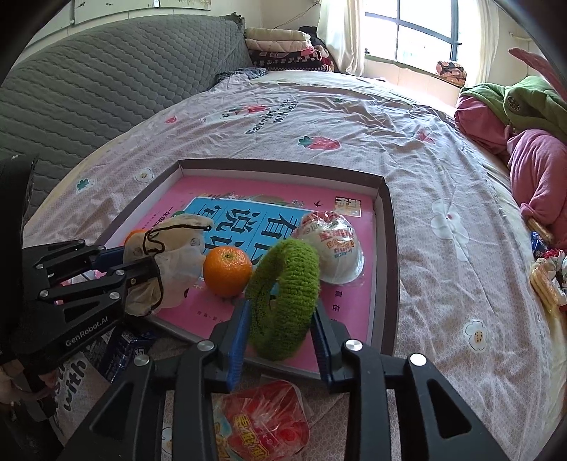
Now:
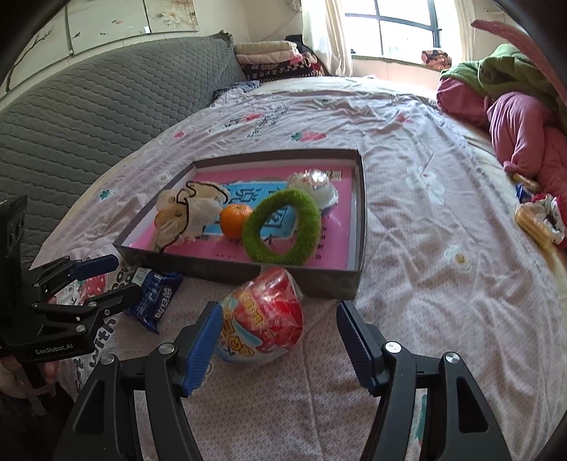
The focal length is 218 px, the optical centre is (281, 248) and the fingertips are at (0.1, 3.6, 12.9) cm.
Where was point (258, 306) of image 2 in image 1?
[259, 440]
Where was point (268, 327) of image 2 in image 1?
[272, 459]
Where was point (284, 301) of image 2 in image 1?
[291, 428]
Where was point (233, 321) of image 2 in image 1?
[228, 449]
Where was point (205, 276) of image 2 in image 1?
[183, 340]
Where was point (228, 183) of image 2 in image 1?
[218, 196]
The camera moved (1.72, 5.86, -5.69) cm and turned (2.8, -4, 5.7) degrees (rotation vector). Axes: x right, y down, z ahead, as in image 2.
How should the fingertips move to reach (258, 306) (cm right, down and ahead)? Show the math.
Same point in image 1: (259, 440)
Lens distortion: too large to triangulate
Depth by eye ≈ 12.4 cm
Right of the camera = (x − centre x) × depth / focal length = (258 − 281) × 12.4 / 218 = -1.3 cm
Down from the camera = (y − centre y) × depth / focal length = (306 − 248) × 12.4 / 218 = 3.3 cm
From the fingertips = (right, down, depth) − fingertips = (-1.3, 3.3, 12.4) − (0.1, 3.6, 12.9) = (-1.4, -0.3, -0.5) cm
Would the fingertips close on that exact spot? yes
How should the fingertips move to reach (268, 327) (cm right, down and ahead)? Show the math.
Same point in image 1: (272, 459)
Lens distortion: too large to triangulate
Depth by eye ≈ 11.9 cm
Right of the camera ≈ -0.7 cm
Down from the camera ≈ 4.5 cm
From the fingertips = (right, down, depth) − fingertips = (-0.7, 4.5, 11.9) − (0.1, 3.6, 12.9) = (-0.8, 0.9, -1.0) cm
Would the fingertips close on that exact spot? yes
